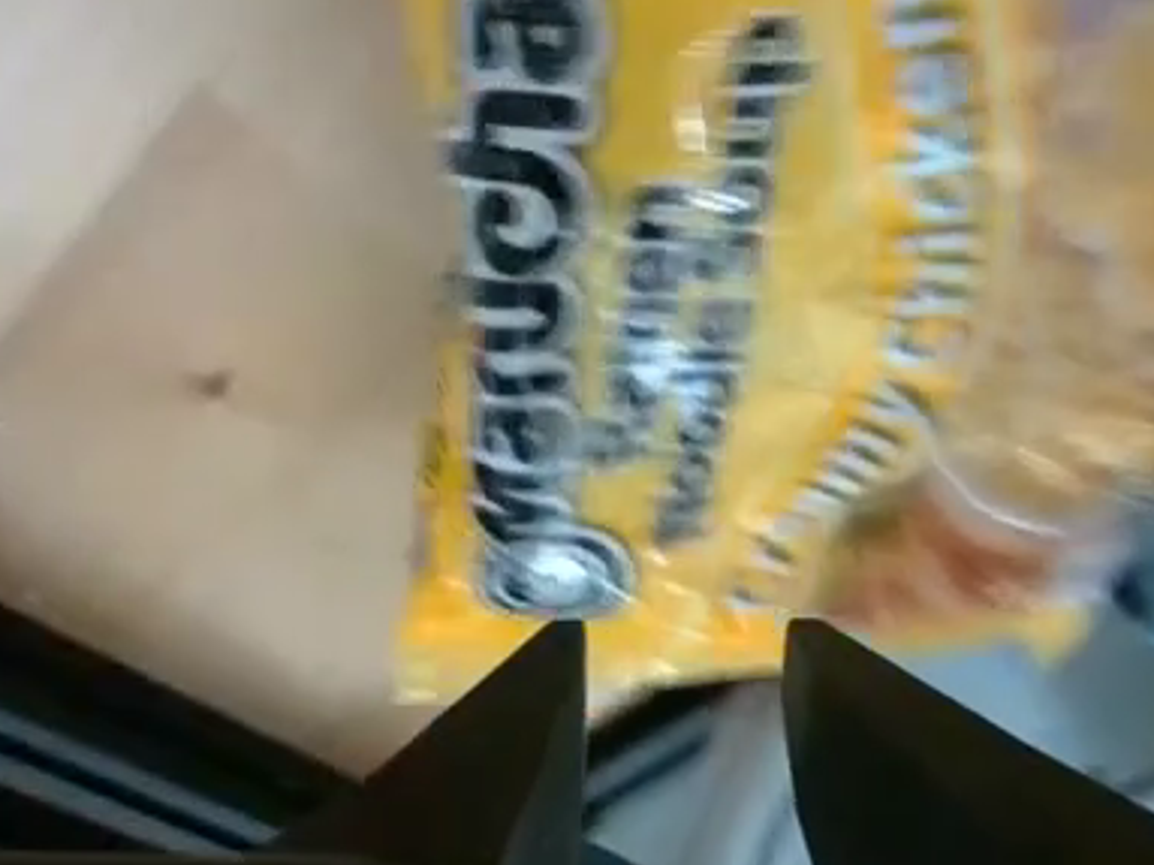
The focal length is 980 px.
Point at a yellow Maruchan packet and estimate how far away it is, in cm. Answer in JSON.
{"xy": [724, 97], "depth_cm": 9.7}
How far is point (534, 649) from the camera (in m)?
0.096
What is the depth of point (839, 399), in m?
0.124
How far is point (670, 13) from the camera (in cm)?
9.1
